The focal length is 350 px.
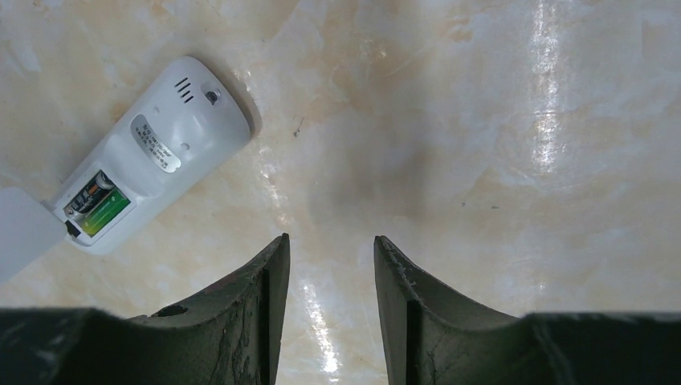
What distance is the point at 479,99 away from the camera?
0.13 m

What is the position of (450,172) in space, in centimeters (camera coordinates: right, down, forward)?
(4.7, -1.0, 14.7)

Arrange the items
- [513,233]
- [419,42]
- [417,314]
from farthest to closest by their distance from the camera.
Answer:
[513,233]
[419,42]
[417,314]

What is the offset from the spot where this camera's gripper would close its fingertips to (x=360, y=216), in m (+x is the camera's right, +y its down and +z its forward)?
(0.013, -0.010, 0.019)

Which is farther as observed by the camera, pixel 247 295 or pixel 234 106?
pixel 234 106

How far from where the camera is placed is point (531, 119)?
131 millimetres

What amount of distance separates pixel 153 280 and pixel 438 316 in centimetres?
21.6

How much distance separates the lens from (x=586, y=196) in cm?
13.8

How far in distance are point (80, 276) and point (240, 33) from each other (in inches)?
8.54

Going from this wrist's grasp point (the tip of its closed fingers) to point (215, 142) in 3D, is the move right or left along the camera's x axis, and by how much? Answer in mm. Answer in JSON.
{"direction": "left", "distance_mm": 50}

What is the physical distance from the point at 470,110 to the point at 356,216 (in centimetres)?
6.9

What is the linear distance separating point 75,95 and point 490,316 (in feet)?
0.71

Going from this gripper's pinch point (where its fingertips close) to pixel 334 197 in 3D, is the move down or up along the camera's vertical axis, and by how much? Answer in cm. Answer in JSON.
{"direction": "up", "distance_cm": 1.9}

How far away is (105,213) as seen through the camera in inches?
7.17

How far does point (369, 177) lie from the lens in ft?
0.52

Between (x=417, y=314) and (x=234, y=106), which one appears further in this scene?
(x=234, y=106)

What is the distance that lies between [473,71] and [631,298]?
12.3 cm

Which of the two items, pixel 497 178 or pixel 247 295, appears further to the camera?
pixel 497 178

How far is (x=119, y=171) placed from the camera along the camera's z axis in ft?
0.54

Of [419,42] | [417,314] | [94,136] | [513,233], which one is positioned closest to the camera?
[417,314]

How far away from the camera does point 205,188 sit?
0.18 metres

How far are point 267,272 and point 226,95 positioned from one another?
0.288 feet

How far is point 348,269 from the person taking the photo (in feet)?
0.60

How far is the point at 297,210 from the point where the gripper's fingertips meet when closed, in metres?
0.03

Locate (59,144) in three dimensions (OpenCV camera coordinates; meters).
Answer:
(-0.161, -0.029, 0.197)

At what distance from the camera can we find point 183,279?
0.22 metres

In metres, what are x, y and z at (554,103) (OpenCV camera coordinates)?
(0.079, -0.034, 0.127)
